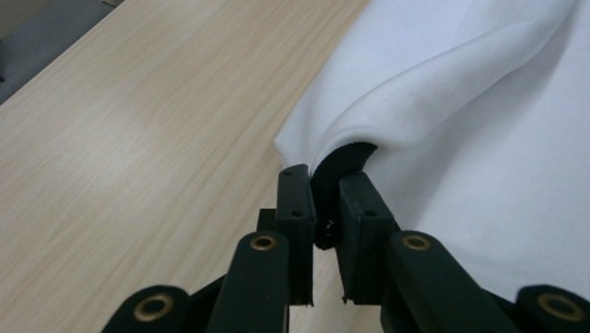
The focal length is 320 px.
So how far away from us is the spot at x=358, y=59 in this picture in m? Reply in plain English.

0.16 metres from the camera.

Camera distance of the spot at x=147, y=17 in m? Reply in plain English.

Maybe 0.31 metres.

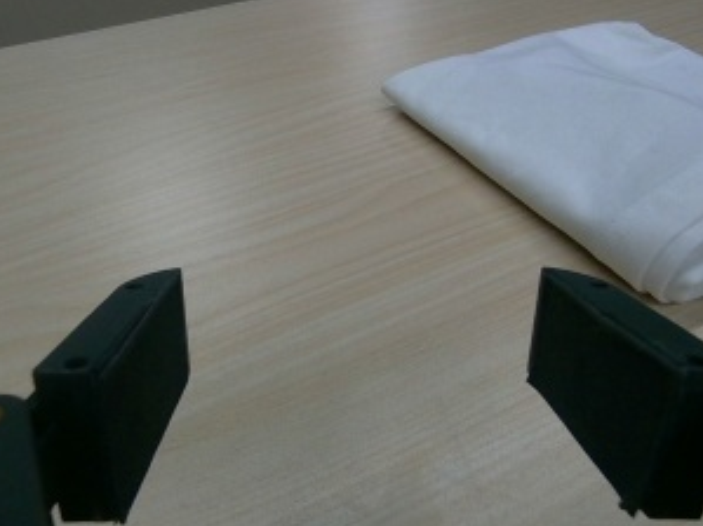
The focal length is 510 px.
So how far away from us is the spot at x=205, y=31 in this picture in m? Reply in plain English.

0.41 metres from the camera.

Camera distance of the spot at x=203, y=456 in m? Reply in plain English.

Maybe 0.14 metres.

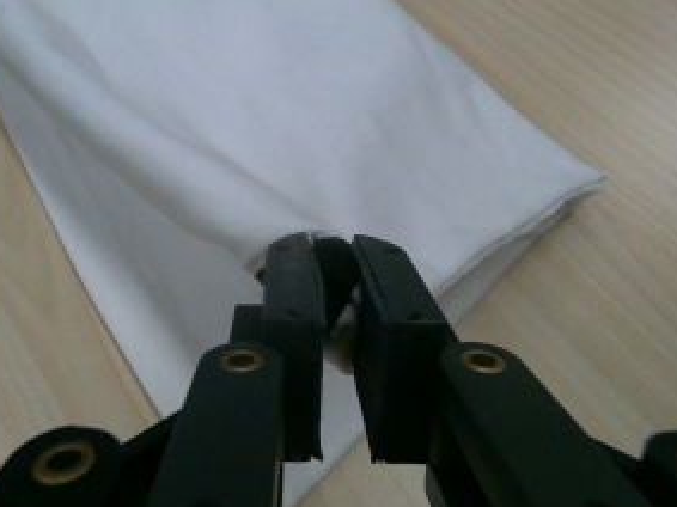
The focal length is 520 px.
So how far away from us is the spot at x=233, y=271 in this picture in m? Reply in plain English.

0.18 metres from the camera.

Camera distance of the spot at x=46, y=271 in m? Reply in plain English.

Maybe 0.18 metres.

